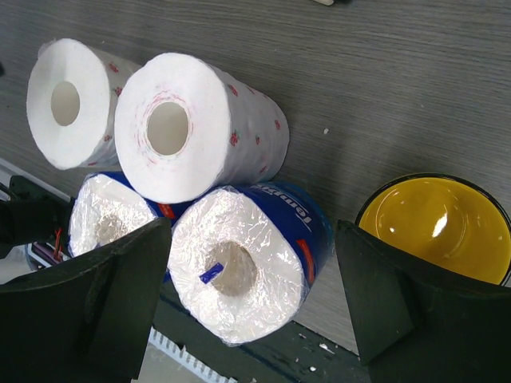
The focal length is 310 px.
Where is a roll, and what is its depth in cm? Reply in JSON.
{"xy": [196, 131], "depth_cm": 21.3}
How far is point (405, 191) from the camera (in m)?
0.26
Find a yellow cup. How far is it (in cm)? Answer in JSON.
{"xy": [437, 217], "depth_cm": 25.2}
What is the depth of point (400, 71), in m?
0.26
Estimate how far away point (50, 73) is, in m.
0.27
